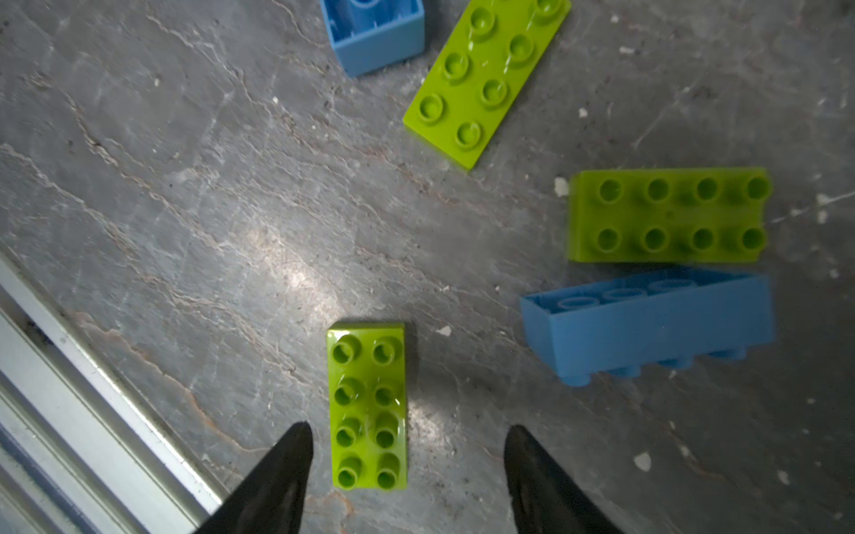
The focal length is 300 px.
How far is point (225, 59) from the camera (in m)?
0.12
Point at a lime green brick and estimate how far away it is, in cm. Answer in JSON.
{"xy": [366, 375], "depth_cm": 12.0}
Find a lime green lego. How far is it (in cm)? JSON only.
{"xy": [503, 32], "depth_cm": 10.6}
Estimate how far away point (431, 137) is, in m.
0.11
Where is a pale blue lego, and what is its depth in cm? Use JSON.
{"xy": [666, 316], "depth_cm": 9.1}
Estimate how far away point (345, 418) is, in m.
0.12
